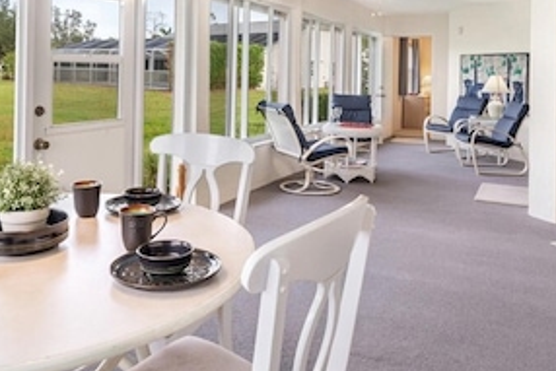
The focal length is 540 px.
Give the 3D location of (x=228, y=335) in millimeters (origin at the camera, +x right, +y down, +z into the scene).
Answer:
(-194, 563, 2176)

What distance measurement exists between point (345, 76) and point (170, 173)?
4.98 meters

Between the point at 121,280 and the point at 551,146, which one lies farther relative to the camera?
the point at 551,146

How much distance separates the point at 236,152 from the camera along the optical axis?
2261mm

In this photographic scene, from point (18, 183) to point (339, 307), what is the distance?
3.03 feet

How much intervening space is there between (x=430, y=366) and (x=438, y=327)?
0.40 metres

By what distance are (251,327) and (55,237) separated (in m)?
1.50

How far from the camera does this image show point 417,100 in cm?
1158

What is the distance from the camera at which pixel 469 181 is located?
22.0 ft

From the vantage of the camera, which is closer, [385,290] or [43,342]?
[43,342]

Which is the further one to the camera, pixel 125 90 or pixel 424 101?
pixel 424 101

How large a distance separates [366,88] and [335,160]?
416 centimetres

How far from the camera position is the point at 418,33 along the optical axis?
10190 millimetres

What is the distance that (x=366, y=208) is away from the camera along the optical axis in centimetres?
123

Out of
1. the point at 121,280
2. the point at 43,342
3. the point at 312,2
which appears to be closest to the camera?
the point at 43,342

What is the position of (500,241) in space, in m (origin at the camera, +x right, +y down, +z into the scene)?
(1.70, 0.41, 4.26)

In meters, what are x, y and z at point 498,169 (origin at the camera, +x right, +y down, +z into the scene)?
(3.05, -0.26, 7.59)

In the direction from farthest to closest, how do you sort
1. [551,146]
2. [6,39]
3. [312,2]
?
[312,2] → [551,146] → [6,39]

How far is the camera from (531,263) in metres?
3.78

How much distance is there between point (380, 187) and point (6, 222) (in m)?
5.16

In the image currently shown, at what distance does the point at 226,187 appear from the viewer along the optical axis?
17.7 feet

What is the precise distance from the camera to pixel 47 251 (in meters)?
1.44

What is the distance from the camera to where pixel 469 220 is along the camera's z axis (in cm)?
489
